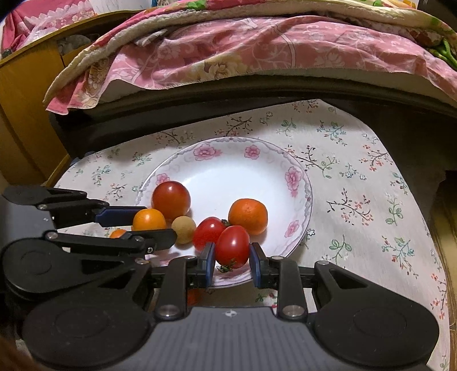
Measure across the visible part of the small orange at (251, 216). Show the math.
True span: about 3.5 cm
Edge pixels: (231, 206), (267, 224)
Apparent span = sqrt((267 - 231)^2 + (224 - 206)^2) = 40 px
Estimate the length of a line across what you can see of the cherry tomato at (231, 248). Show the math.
True span: about 3.0 cm
Edge pixels: (231, 267), (232, 225)
Apparent span = sqrt((232 - 231)^2 + (267 - 225)^2) = 42 px
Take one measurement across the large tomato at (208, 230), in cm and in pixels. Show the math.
True span: about 3.4 cm
Edge pixels: (196, 250), (217, 218)
Apparent span = sqrt((217 - 196)^2 + (250 - 218)^2) = 38 px
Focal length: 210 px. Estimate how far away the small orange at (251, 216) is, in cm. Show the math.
Depth = focal length * true span / apparent span = 210 * 3.5 / 40 = 18.4 cm
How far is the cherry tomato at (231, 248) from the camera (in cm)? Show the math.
Depth = focal length * true span / apparent span = 210 * 3.0 / 42 = 15.0 cm
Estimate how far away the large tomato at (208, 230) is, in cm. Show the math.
Depth = focal length * true span / apparent span = 210 * 3.4 / 38 = 18.8 cm
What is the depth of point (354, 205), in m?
0.207
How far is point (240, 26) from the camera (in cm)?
23.9
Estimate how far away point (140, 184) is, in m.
0.275
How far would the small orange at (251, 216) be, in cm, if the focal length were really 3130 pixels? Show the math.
Depth = focal length * true span / apparent span = 3130 * 3.5 / 40 = 273.9 cm
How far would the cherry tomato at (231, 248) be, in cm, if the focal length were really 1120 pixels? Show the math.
Depth = focal length * true span / apparent span = 1120 * 3.0 / 42 = 80.0 cm
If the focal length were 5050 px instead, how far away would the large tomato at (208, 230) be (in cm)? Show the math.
Depth = focal length * true span / apparent span = 5050 * 3.4 / 38 = 451.8 cm
